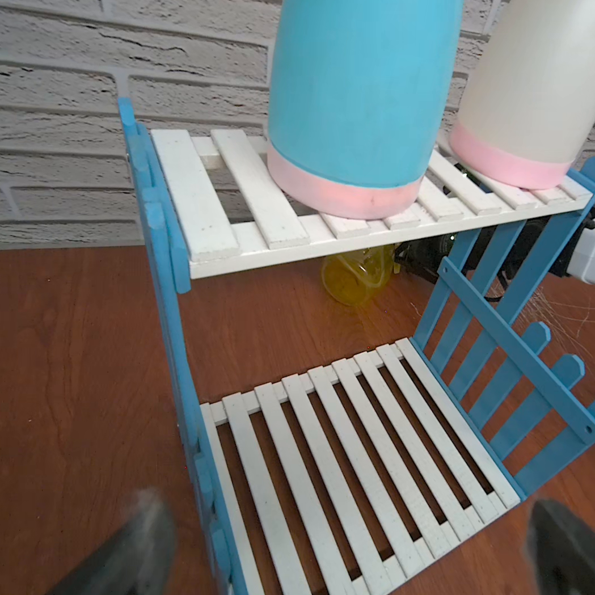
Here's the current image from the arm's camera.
In the photo, is the shelf rack near <198, 245> further right or further left than the yellow container near <346, 285>? Left.
gripper left or right of the cream teardrop bottle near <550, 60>? Left.
With the cream teardrop bottle as the goal, is the required motion of the light-blue container near <372, 4> to the left or to the right in the image? Right.
